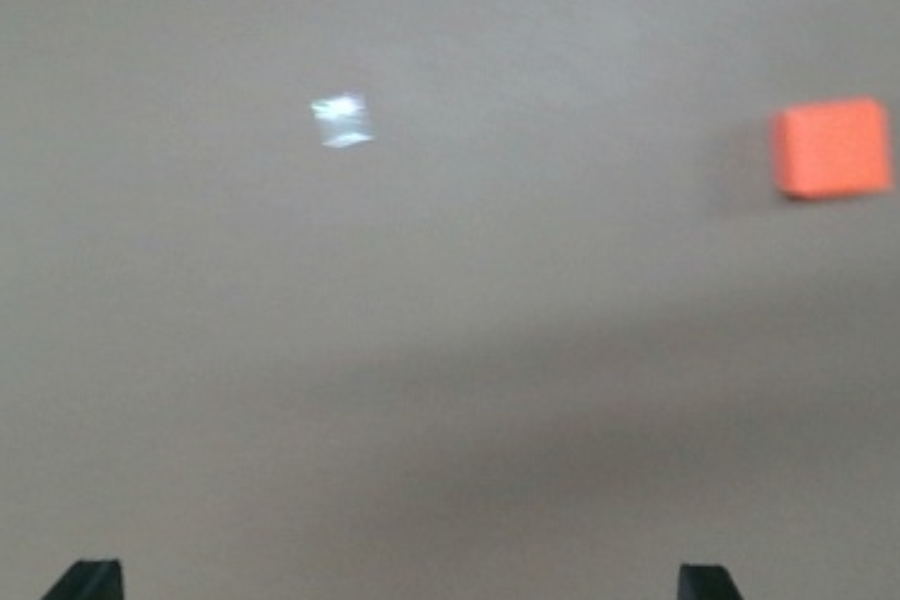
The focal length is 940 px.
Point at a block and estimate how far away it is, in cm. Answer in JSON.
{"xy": [831, 143], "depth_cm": 52.3}
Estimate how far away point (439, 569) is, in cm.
60.3
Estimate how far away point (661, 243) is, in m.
0.579
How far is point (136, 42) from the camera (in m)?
0.599
